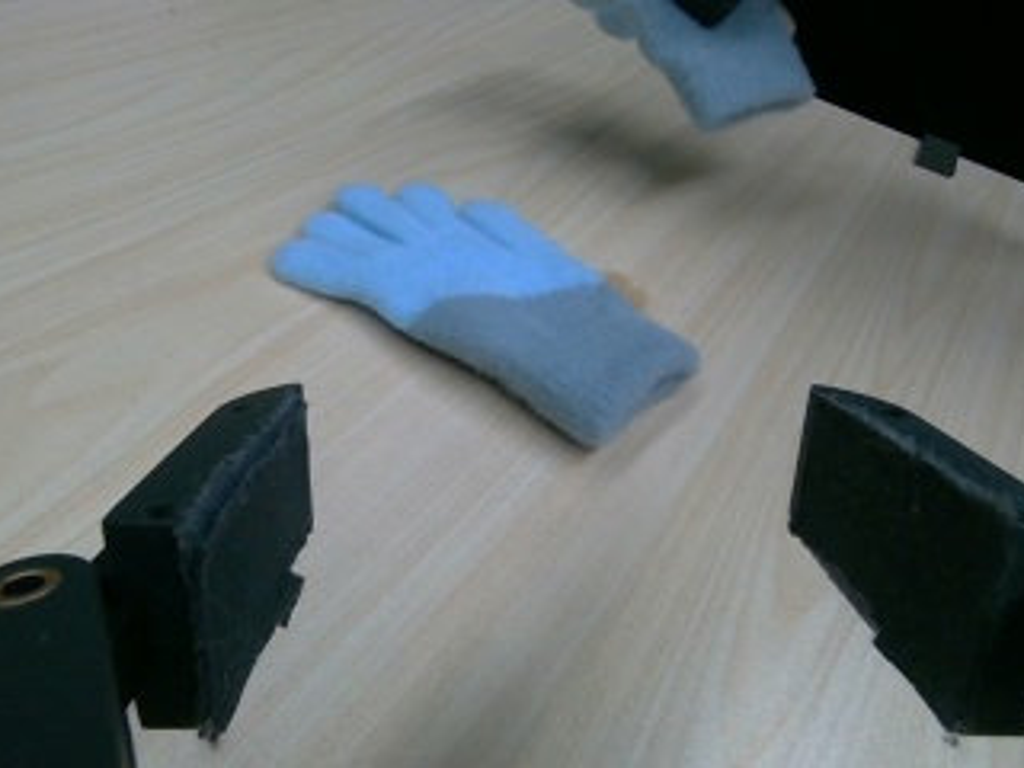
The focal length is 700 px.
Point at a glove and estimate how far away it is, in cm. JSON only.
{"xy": [452, 270], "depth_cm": 22.3}
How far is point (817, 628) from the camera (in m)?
0.17
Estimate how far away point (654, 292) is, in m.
0.25
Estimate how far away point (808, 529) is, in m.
0.10
